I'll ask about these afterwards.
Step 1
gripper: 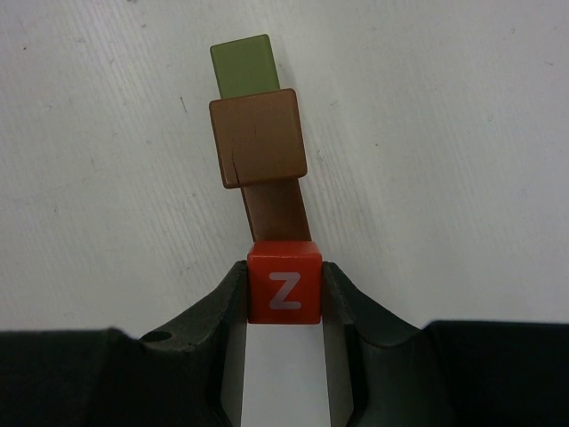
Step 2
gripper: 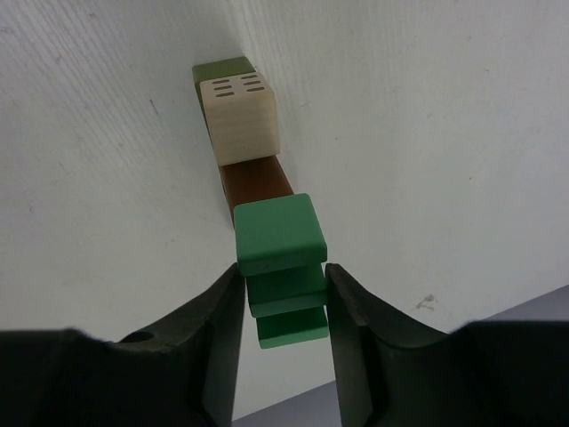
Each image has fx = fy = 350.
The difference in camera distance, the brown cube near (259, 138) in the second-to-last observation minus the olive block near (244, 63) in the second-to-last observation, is -5.3 centimetres.
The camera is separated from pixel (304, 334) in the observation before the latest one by 21.4 centimetres.
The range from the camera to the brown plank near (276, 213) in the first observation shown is 17.7 centimetres.
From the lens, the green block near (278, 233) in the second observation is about 12.2 centimetres away.
